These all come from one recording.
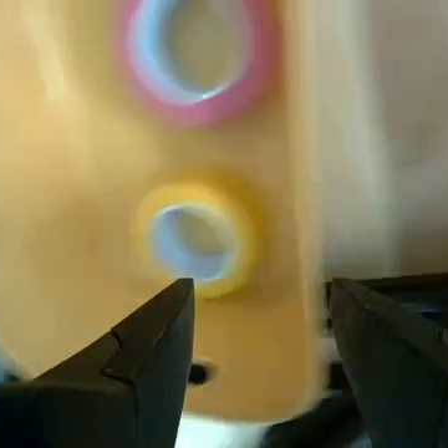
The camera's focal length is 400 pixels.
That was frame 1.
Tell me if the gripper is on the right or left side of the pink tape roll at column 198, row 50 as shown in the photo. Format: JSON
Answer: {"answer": "right"}
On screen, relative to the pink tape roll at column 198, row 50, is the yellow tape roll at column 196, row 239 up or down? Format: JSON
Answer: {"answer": "down"}
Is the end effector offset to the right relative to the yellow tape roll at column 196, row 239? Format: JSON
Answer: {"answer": true}
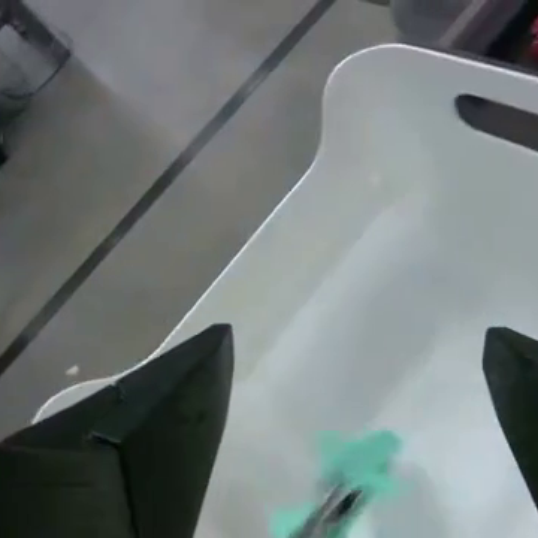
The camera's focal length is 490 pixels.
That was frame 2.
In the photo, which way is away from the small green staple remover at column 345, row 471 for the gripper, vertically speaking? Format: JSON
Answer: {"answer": "up"}
